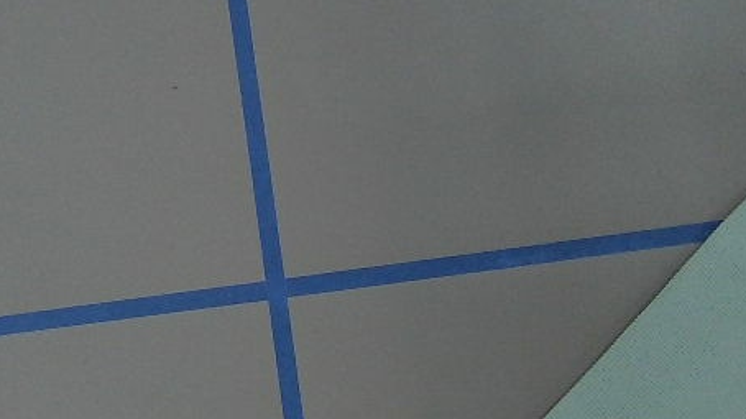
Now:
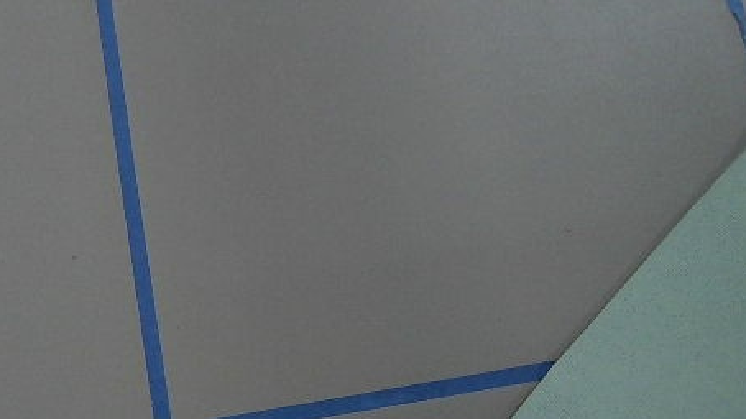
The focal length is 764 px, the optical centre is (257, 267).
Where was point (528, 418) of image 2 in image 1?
[688, 282]
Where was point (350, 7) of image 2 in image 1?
out of view
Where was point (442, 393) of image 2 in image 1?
[591, 252]
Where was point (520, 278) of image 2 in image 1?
[686, 125]
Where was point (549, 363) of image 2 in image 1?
[715, 224]
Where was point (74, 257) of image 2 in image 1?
[176, 88]
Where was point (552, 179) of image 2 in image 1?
[730, 13]
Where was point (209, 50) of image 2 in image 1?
out of view
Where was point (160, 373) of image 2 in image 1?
[271, 220]
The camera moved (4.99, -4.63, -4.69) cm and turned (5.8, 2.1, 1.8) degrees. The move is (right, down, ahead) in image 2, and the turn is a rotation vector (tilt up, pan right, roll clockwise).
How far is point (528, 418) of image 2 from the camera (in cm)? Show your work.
In image 1: (688, 282)
Lens distortion: small
Corrected for the turn = (688, 282) rotated by (-5.8, -2.1, -1.8) degrees = (656, 346)
Shift in x = 656 − 528 = 128 px
Pixels from centre = 656 − 257 = 399 px
Depth = (focal length × move right − pixels from centre × move ahead) ÷ shift = (764 × 4.99 − 399 × (-4.69)) ÷ 128 = (3812.36 − (-1871.31)) ÷ 128 = 5683.67 ÷ 128 = 44.4 cm
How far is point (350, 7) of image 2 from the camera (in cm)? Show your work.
In image 1: out of view, so can't triangulate
Depth by eye ≈ 49.0 cm
